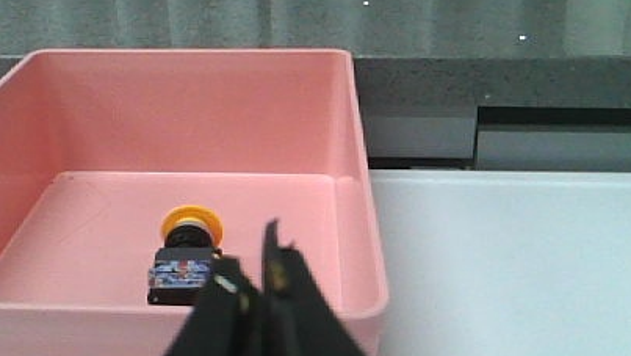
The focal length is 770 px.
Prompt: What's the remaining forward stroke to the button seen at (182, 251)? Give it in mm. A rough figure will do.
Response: 286

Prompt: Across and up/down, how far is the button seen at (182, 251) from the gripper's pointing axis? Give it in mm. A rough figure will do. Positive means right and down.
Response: (-40, 164)

